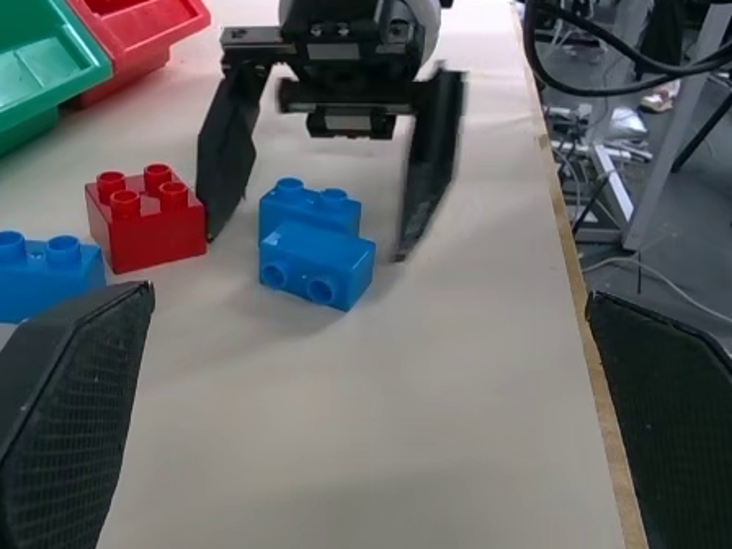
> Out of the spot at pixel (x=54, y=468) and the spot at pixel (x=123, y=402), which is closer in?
spot at pixel (x=54, y=468)
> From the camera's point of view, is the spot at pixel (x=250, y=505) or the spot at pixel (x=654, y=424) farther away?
spot at pixel (x=250, y=505)
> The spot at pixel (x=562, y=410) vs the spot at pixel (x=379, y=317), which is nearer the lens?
spot at pixel (x=562, y=410)
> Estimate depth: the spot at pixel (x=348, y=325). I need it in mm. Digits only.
195
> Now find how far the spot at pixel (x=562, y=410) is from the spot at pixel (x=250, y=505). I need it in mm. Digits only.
84
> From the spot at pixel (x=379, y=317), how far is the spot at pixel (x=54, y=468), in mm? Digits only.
140
